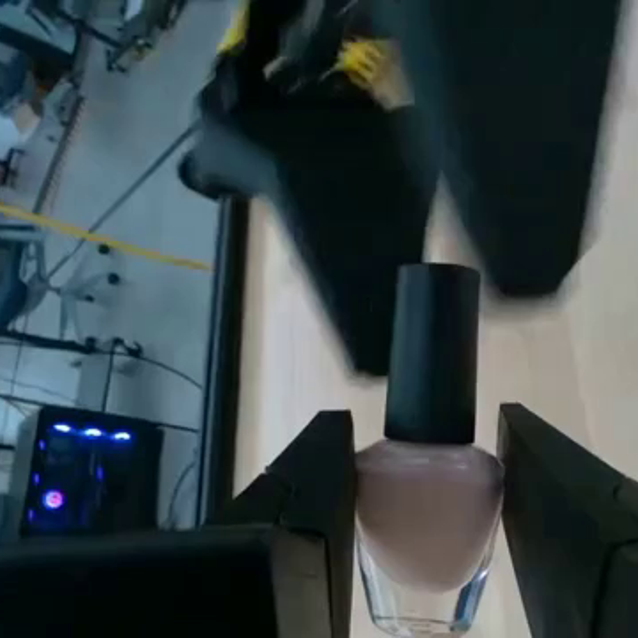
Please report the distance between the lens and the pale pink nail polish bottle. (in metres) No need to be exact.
About 0.09 m
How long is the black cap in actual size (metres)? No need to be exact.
About 0.03 m
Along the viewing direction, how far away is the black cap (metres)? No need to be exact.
About 0.09 m
